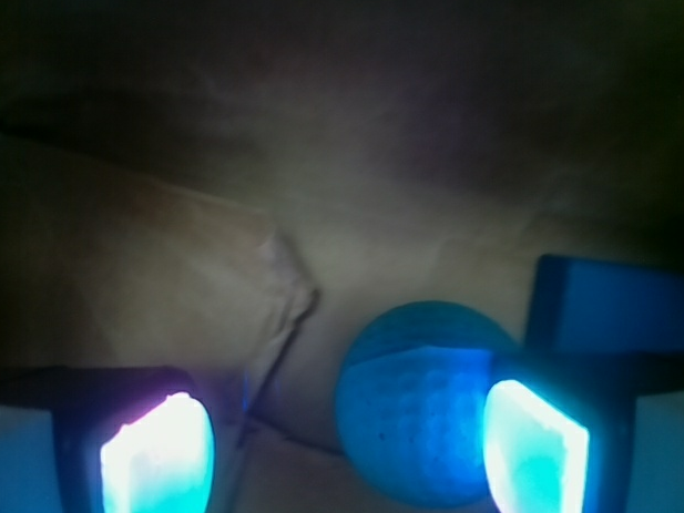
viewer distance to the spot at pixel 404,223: 9.0 cm.
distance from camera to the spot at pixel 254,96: 8.3 cm.
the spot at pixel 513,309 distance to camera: 9.1 cm.
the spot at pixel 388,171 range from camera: 8.7 cm.
